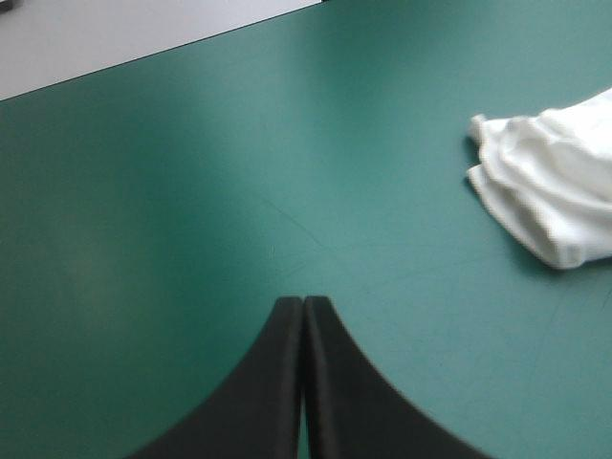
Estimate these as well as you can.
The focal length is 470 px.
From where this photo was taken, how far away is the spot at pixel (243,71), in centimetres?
56.7
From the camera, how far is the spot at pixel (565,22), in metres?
0.559
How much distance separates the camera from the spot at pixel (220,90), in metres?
0.556
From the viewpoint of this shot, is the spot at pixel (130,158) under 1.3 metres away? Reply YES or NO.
YES
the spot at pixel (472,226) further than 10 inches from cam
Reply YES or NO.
YES
